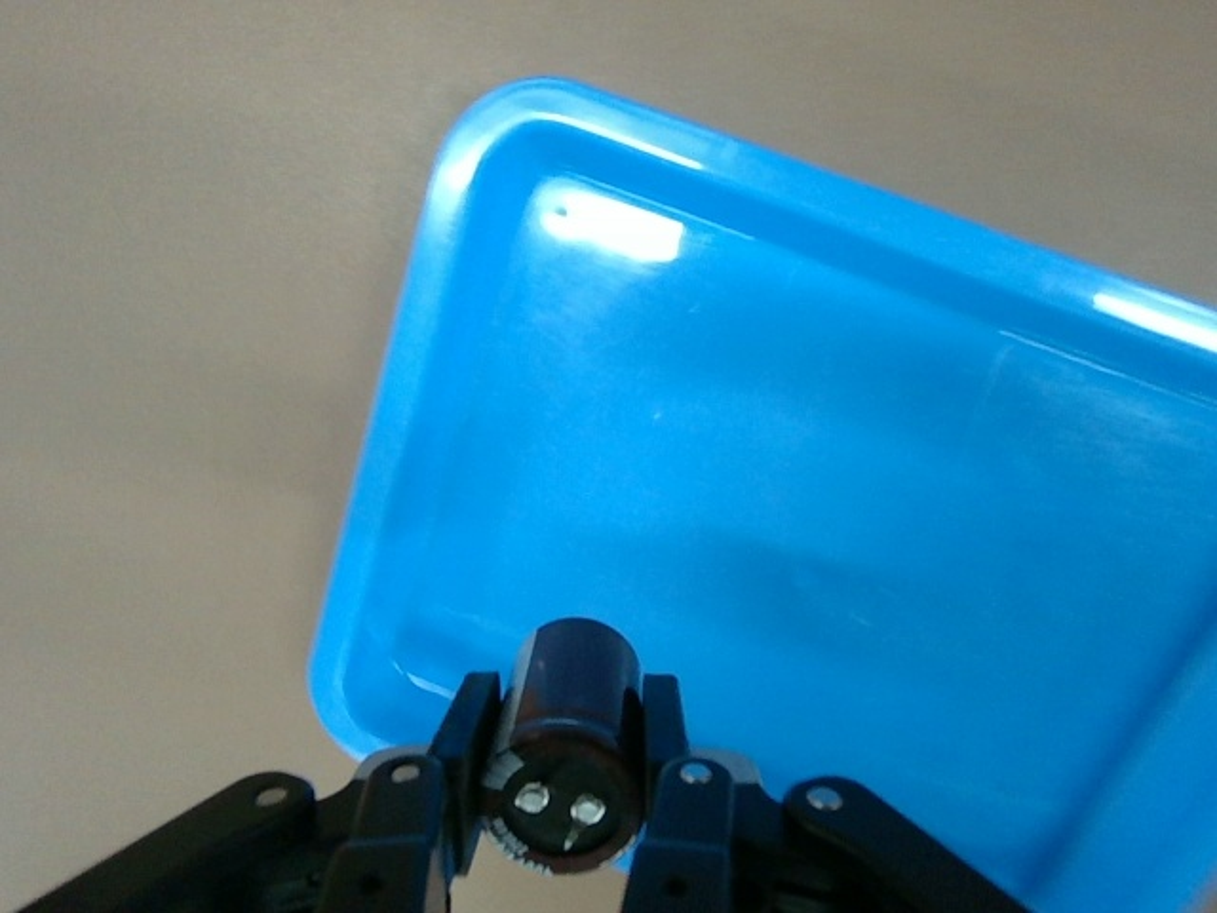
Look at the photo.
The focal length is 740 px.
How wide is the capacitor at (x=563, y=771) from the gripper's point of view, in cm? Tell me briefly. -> Measured across, the capacitor at (x=563, y=771) comes to 2.6 cm.
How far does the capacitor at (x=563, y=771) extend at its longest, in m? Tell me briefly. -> The overall length of the capacitor at (x=563, y=771) works out to 0.050 m.
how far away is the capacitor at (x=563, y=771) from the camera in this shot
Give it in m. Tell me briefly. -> From the lens, the capacitor at (x=563, y=771) is about 0.125 m away.
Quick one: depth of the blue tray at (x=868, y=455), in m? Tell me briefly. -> Along the camera's viewing axis, the blue tray at (x=868, y=455) is 0.263 m out.
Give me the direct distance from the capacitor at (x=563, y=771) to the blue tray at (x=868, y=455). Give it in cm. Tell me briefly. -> The distance from the capacitor at (x=563, y=771) to the blue tray at (x=868, y=455) is 17.9 cm.
